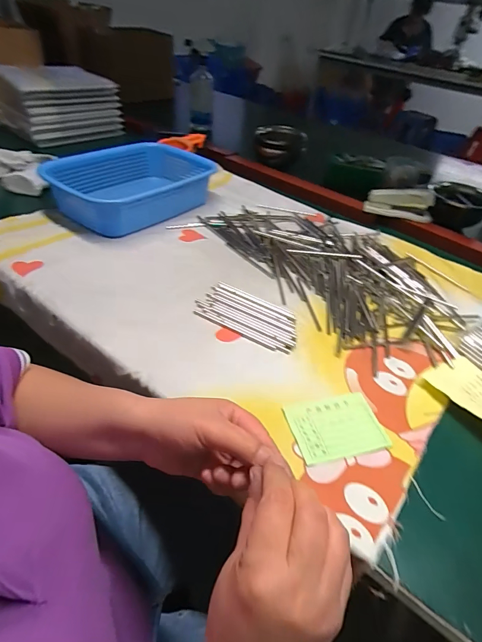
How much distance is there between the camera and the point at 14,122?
865 millimetres

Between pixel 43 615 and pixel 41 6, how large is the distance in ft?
5.539

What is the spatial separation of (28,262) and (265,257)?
352mm

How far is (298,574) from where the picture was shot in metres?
0.192

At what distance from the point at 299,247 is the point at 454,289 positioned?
0.834 ft

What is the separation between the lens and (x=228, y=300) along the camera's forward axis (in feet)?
1.656

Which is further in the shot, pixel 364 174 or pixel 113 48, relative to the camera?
pixel 113 48

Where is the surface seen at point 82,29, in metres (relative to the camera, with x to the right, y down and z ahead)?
(-0.528, -0.970, 1.211)

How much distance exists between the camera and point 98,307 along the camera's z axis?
1.537 ft

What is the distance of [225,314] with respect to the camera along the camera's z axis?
0.482 m

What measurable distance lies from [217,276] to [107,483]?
324 millimetres

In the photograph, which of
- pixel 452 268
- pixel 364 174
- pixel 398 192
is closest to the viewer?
pixel 452 268

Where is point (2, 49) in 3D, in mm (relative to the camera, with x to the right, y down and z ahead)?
(-656, -745, 999)

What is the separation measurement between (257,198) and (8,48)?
875 millimetres

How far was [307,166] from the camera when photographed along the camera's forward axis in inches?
35.62

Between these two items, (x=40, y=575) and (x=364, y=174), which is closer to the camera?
(x=40, y=575)

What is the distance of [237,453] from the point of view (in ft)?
0.865

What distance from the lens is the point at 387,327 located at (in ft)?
1.632

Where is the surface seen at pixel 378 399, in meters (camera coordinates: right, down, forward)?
(0.153, 0.087, 0.406)

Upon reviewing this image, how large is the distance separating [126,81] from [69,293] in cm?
114.4

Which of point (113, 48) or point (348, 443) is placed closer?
point (348, 443)

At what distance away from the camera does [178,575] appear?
0.501 m

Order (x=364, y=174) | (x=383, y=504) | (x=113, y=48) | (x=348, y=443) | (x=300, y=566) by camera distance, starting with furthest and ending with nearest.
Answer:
(x=113, y=48) → (x=364, y=174) → (x=348, y=443) → (x=383, y=504) → (x=300, y=566)
